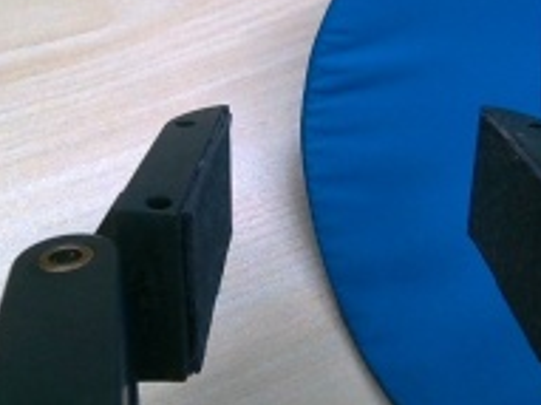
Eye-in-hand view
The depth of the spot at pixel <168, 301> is 8.2 centimetres.
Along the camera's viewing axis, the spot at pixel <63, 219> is 14.9 centimetres out.
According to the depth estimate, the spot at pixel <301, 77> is 17.2 centimetres from the camera.
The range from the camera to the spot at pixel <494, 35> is 15.0 centimetres.
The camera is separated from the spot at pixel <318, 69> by 13.8 centimetres.
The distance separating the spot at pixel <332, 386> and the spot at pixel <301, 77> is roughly 8.3 centimetres.
